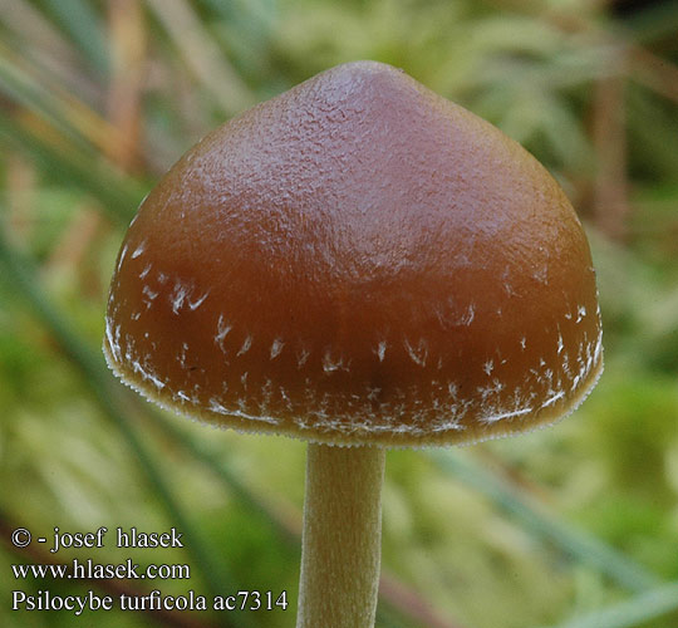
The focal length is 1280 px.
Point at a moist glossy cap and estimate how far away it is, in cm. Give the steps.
Pixel: (357, 273)
Edges: (119, 265), (594, 284)
Size in pixels = √((594 - 119)² + (284 - 265)²) = 475 px
Actual size ≈ 2.0 cm
Depth = focal length · actual size / size in pixels = 1280 · 2.0 / 475 = 5.4 cm
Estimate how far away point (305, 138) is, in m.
0.056
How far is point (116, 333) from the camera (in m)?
0.057
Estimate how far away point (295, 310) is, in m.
0.052
